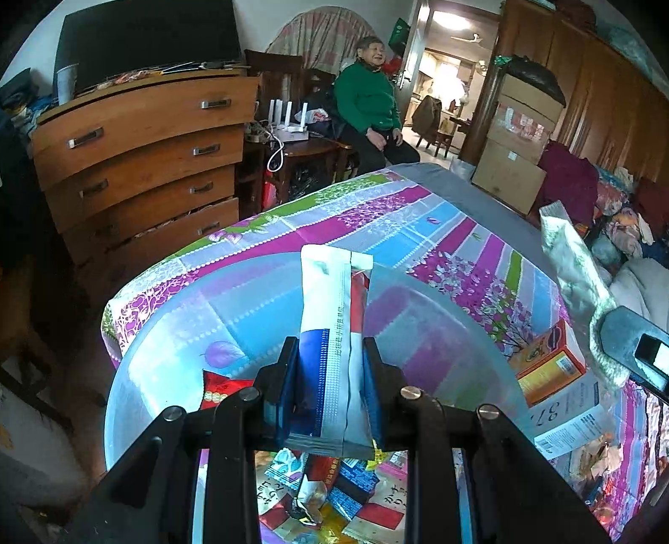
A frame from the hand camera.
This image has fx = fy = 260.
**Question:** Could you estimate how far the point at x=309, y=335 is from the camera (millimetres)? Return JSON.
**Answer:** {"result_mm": 111}

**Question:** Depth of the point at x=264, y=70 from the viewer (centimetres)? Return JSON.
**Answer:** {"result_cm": 110.8}

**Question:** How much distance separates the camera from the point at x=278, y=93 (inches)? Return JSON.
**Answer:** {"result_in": 50.4}

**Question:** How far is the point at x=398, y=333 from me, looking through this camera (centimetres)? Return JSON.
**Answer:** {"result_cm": 25.7}

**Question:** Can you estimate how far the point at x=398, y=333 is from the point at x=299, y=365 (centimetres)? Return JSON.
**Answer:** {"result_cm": 17.5}

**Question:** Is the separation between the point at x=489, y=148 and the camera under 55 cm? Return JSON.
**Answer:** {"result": false}

